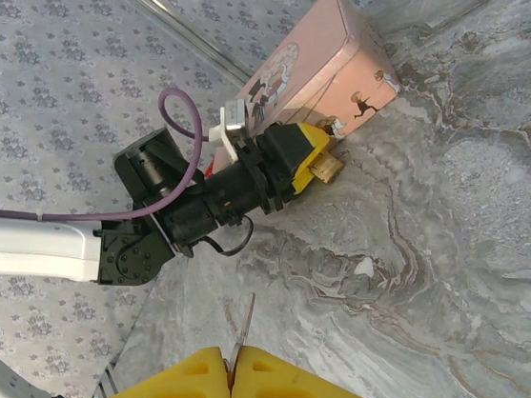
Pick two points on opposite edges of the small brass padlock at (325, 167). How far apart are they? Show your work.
True size ≈ 2.9 cm
Opposite edges: (317, 177), (334, 157)
Size in the image = √((334 − 317)² + (177 − 157)²) = 26 px
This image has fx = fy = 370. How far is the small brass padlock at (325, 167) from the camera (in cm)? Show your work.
Distance = focal length × true size / size in the image = 370 × 2.9 / 26 = 41.3 cm
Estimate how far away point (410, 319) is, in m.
0.269
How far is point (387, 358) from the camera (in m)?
0.269
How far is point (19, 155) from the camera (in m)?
0.705
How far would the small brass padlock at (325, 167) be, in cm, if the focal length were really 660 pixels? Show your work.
Distance = focal length × true size / size in the image = 660 × 2.9 / 26 = 73.6 cm
